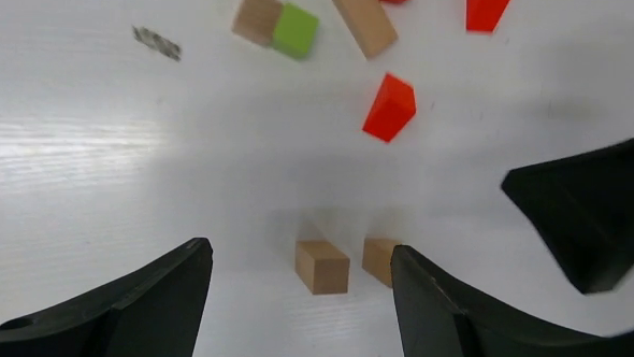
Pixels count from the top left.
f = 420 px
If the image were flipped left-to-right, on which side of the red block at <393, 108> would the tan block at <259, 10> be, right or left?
Right.
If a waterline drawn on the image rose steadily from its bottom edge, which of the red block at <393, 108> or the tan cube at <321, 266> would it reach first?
The tan cube.
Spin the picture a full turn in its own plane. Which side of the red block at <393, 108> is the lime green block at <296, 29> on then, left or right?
Left.
